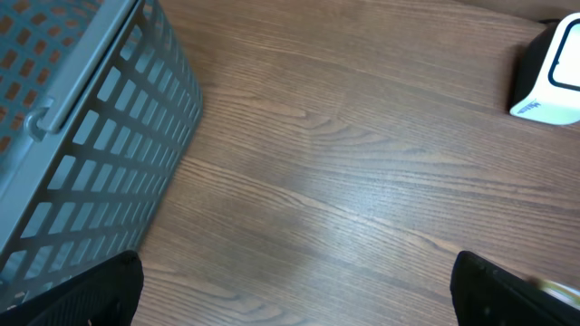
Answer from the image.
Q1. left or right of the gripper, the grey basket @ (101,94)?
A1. left

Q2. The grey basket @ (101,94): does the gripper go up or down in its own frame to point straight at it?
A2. Up.

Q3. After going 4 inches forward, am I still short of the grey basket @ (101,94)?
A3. Yes.

